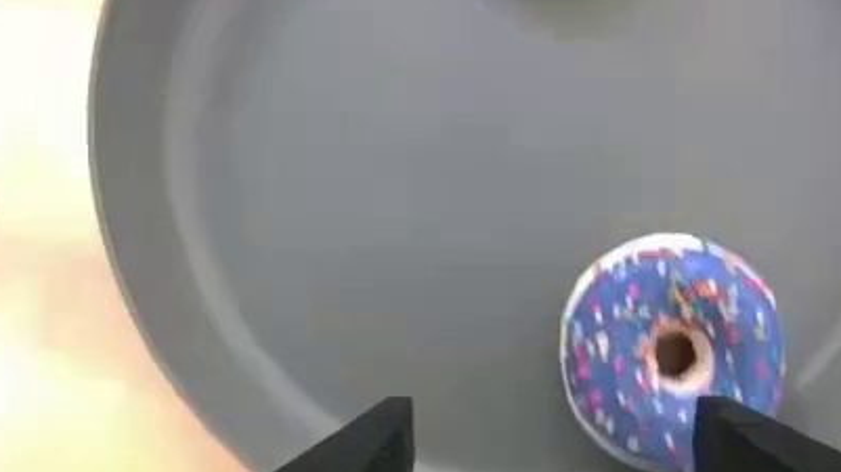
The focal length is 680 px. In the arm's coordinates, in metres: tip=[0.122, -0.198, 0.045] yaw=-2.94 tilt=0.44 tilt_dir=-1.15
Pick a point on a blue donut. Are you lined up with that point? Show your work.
Blue donut: pixel (676, 353)
Spot straight below the gripper: (569, 417)
Error right in the image: about 0.023 m
Error up in the image: about 0.014 m
Image right, in the arm's axes = (cos(yaw), sin(yaw)) = (cos(-2.94), sin(-2.94)) = (-0.980, -0.200)
Image up, in the arm's axes = (-sin(yaw), cos(yaw)) = (0.200, -0.980)
Move = error right * image right + error up * image up = 0.023 * (-0.980, -0.200) + 0.014 * (0.200, -0.980) = (-0.020, -0.018) m
Goal = tip + move = (0.122, -0.198) + (-0.020, -0.018) = (0.102, -0.216) m
Length of the move = sqrt((-0.020)^2 + (-0.018)^2) = 0.027 m
Lined up (within 0.02 m)? 0.027 >= 0.02, so no
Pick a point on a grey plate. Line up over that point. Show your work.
Grey plate: pixel (363, 196)
Spot straight below the gripper: (569, 417)
Error right in the image: about -0.050 m
Error up in the image: about 0.052 m
Image right, in the arm's axes = (cos(yaw), sin(yaw)) = (cos(-2.94), sin(-2.94)) = (-0.980, -0.200)
Image up, in the arm's axes = (-sin(yaw), cos(yaw)) = (0.200, -0.980)
Move = error right * image right + error up * image up = -0.050 * (-0.980, -0.200) + 0.052 * (0.200, -0.980) = (0.059, -0.041) m
Goal = tip + move = (0.122, -0.198) + (0.059, -0.041) = (0.181, -0.239) m
Length of the move = sqrt(0.059^2 + (-0.041)^2) = 0.072 m
Lined up to begin with (within 0.02 m)? 0.072 >= 0.02, so no
